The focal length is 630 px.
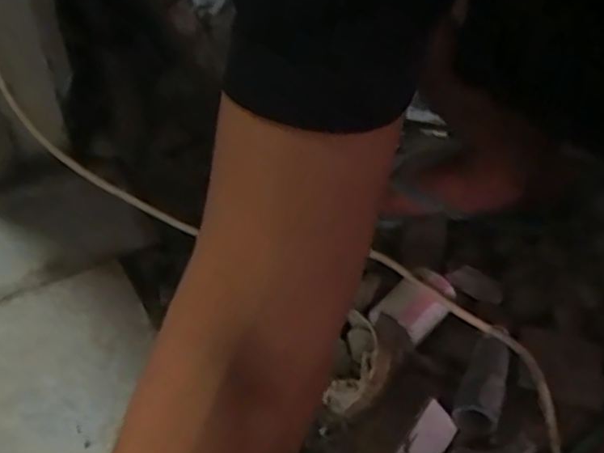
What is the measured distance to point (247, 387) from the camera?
0.812ft

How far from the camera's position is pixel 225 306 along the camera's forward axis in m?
0.25

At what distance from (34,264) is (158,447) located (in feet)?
1.30

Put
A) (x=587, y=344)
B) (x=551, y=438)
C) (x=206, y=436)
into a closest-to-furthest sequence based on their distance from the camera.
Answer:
(x=206, y=436) → (x=551, y=438) → (x=587, y=344)

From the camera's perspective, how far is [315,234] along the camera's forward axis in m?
0.24

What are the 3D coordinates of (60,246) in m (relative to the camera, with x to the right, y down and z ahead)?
(-0.228, 0.019, 0.598)

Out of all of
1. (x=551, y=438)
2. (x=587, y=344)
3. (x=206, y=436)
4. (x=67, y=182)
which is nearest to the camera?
(x=206, y=436)

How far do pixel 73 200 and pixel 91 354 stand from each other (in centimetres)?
19.8

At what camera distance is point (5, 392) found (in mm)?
484

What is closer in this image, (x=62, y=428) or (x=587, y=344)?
(x=62, y=428)

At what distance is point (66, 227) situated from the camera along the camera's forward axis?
616mm

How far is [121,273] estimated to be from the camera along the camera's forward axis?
0.58 meters

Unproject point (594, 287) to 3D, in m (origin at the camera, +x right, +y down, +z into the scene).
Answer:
(0.263, 0.055, 0.562)

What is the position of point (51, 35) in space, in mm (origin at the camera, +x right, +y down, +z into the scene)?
(-226, -171, 584)

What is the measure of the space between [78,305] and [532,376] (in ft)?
1.24

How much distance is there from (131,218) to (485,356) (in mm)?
360

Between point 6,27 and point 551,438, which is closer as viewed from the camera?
point 551,438

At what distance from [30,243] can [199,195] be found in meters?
0.17

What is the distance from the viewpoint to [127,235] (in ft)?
2.01

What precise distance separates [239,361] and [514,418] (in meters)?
0.30

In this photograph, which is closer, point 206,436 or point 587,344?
point 206,436

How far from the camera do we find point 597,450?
42.1 centimetres

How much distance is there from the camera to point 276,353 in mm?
249
